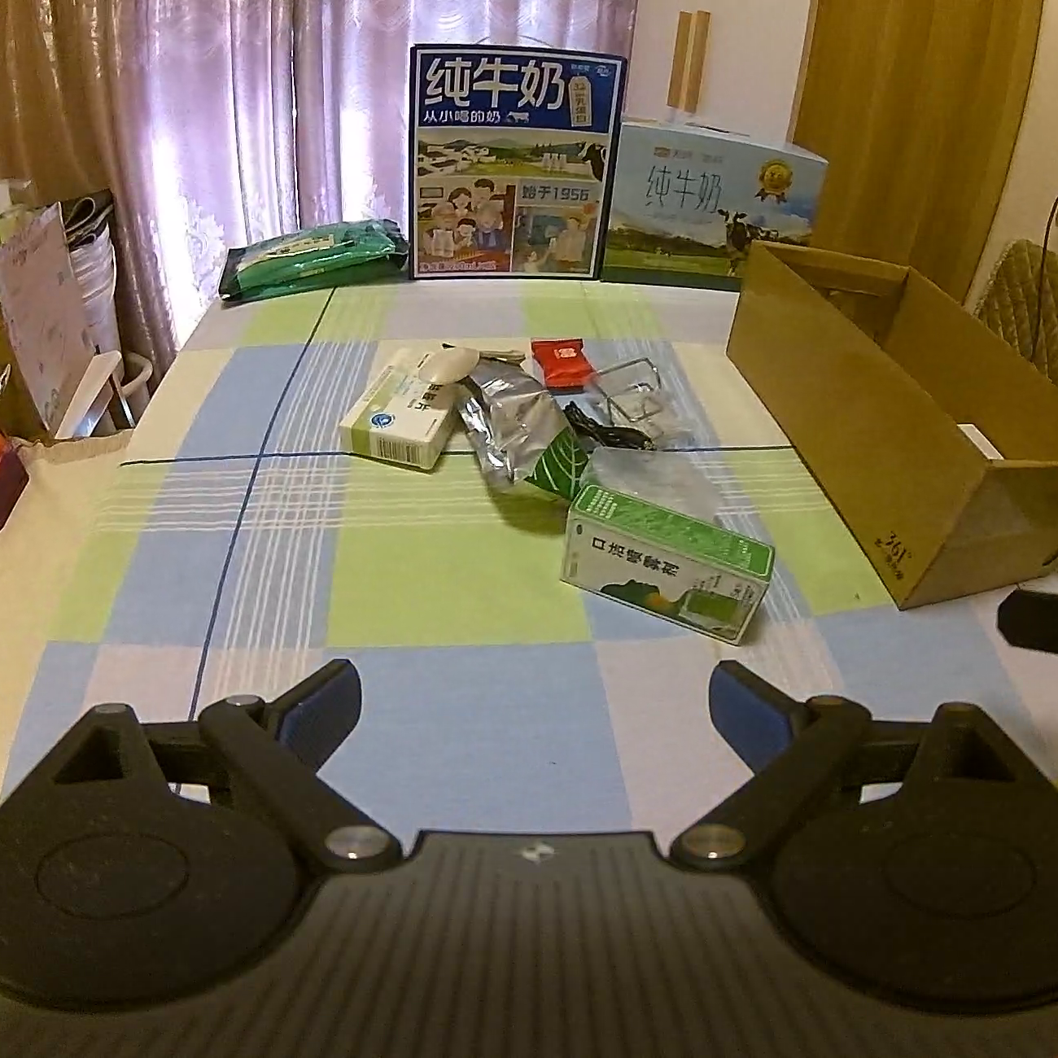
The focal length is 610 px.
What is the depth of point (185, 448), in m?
0.422
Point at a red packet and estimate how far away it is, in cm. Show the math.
Location: (562, 363)
Edge pixels: (539, 367), (591, 365)
Span in the image = √((591 − 539)² + (367 − 365)²) = 52 px
True span ≈ 4.5 cm
Depth = focal length × true span ÷ span in the image = 610 × 4.5 ÷ 52 = 52.8 cm
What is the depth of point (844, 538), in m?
0.409
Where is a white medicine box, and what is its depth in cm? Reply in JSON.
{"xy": [400, 424], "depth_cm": 42.2}
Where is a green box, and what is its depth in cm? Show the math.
Location: (668, 574)
Edge pixels: (565, 526), (763, 599)
Span in the image = √((763 − 565)² + (599 − 526)²) = 211 px
True span ≈ 11.5 cm
Depth = focal length × true span ÷ span in the image = 610 × 11.5 ÷ 211 = 33.2 cm
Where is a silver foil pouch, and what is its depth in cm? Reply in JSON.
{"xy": [518, 432], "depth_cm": 40.5}
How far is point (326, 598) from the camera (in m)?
0.338
